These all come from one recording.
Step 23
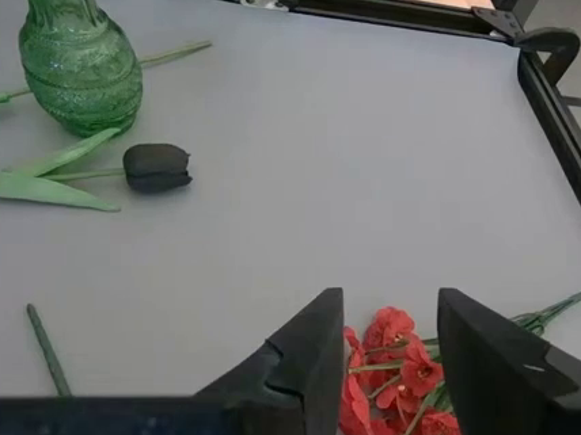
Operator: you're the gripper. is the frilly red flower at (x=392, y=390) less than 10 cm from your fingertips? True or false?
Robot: False
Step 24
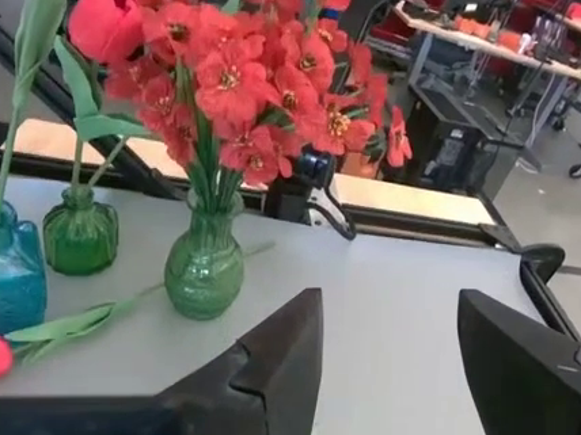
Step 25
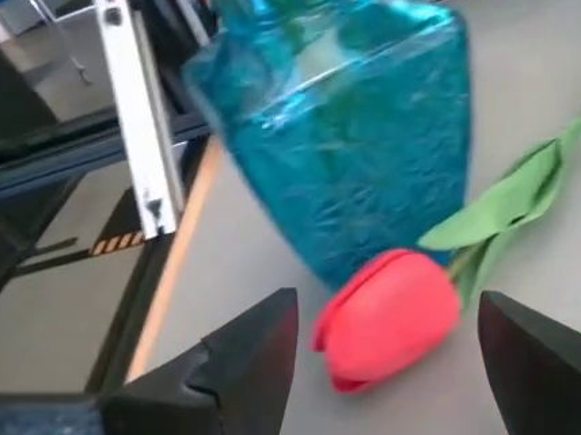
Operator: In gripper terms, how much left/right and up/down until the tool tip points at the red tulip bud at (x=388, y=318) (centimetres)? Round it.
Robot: Left by 0 cm and down by 1 cm
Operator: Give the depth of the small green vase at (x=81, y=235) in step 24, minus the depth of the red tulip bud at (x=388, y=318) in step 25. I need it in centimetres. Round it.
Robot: 29 cm
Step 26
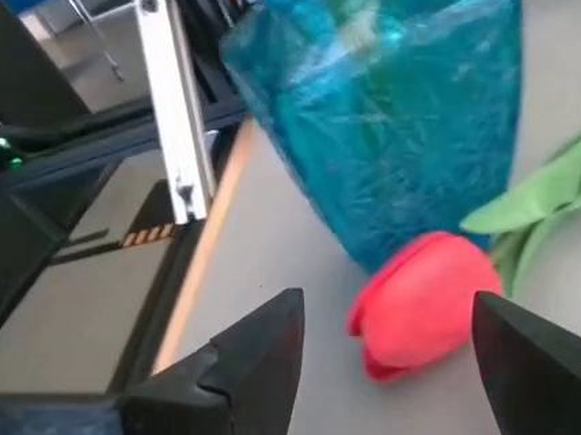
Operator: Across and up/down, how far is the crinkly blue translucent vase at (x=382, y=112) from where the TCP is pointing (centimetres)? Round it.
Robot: Left by 0 cm and up by 5 cm
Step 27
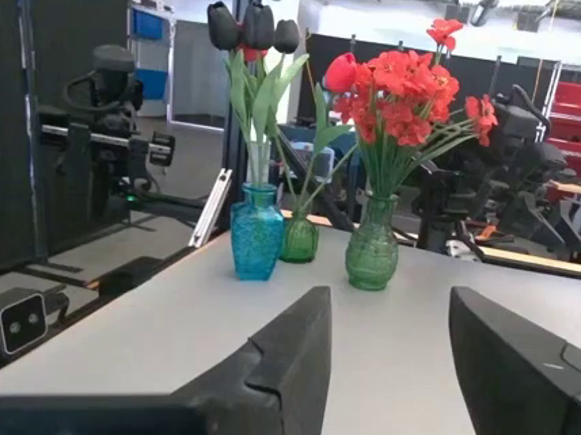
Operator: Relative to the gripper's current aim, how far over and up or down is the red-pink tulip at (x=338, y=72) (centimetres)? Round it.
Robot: Left by 3 cm and up by 5 cm
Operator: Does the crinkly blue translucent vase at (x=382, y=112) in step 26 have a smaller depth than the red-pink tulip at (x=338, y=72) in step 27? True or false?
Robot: True
